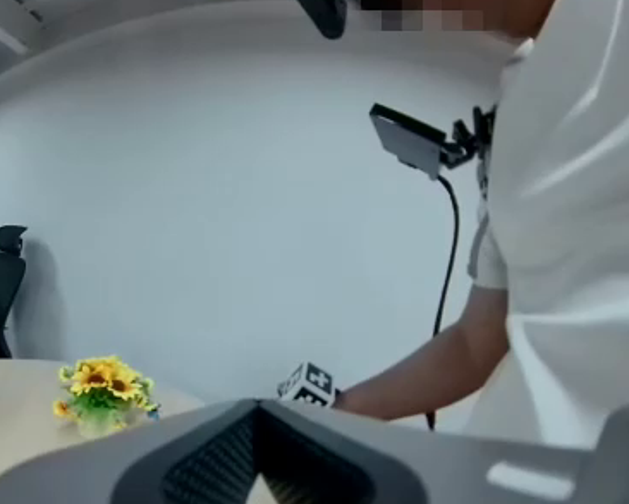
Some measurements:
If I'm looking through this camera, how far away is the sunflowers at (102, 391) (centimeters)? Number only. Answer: 33.8
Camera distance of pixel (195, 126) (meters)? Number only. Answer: 1.026
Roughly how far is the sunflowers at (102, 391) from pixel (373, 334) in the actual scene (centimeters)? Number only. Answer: 86.8
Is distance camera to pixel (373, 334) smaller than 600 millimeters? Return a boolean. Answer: false
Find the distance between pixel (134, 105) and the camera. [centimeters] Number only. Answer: 104.5
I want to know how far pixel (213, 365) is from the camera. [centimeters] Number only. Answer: 91.1
